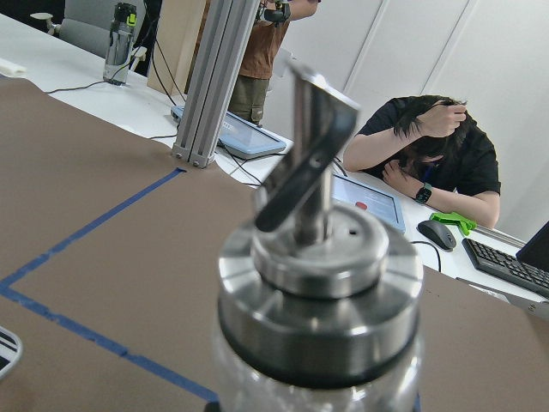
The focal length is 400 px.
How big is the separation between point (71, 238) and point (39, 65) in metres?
0.951

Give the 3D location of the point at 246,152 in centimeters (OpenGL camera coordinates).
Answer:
(-7.6, 13.8, -104.5)

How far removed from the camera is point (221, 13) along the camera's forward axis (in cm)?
57.1

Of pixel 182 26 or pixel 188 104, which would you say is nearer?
pixel 188 104

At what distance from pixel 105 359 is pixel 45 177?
291 mm

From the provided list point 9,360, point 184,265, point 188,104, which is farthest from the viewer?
point 188,104

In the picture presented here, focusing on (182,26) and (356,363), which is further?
(182,26)

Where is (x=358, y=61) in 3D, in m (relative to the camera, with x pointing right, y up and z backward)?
(0.485, 0.833, -2.306)

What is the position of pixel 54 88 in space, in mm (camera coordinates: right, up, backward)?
(-576, 302, -1031)

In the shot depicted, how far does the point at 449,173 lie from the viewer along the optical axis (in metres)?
1.290

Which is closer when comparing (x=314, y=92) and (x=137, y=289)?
(x=314, y=92)

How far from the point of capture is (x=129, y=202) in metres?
0.525

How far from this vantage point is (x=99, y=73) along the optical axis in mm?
1267

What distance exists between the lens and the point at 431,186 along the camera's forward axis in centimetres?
124.3

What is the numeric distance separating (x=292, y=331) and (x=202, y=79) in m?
0.533

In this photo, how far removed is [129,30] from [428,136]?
3.077 feet

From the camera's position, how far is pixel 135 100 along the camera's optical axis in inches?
45.96

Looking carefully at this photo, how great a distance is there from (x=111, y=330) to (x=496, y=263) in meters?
0.952

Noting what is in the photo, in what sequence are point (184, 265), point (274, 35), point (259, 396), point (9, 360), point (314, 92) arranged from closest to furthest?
point (314, 92)
point (259, 396)
point (9, 360)
point (184, 265)
point (274, 35)

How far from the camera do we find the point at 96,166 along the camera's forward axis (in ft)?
1.886

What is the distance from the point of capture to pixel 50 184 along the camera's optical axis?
500 millimetres

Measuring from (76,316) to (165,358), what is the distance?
0.087 meters

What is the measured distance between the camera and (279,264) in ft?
0.530
